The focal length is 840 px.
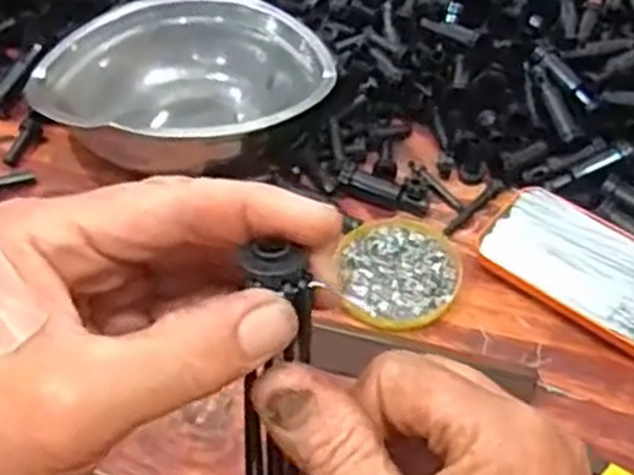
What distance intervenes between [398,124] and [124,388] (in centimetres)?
48.8

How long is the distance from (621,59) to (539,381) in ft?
0.889

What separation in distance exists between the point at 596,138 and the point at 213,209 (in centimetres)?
45.0

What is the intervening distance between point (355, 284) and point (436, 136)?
0.162m

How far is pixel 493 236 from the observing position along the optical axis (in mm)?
568

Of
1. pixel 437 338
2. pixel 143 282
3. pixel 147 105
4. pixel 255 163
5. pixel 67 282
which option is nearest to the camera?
pixel 67 282

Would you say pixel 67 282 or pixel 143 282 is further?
pixel 143 282

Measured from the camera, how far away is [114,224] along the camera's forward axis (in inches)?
8.91

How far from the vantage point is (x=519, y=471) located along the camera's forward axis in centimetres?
22.3

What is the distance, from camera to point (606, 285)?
1.765 feet

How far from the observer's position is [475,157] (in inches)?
24.24

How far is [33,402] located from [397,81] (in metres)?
0.495

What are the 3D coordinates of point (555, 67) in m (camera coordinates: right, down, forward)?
(0.182, -0.130, 0.631)

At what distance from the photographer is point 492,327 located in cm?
54.2

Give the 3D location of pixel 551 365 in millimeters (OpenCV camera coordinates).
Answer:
(146, 79, 523)

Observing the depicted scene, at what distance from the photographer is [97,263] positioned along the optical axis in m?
0.231

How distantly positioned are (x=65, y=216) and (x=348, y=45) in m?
0.492

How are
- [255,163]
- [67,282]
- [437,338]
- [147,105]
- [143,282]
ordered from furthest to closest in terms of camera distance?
1. [147,105]
2. [255,163]
3. [437,338]
4. [143,282]
5. [67,282]

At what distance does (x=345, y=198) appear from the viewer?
619 millimetres

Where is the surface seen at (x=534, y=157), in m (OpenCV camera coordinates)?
(0.162, -0.060, 0.618)

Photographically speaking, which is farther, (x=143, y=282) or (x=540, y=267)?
(x=540, y=267)

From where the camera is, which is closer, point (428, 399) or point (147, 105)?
point (428, 399)

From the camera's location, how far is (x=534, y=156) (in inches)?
24.37
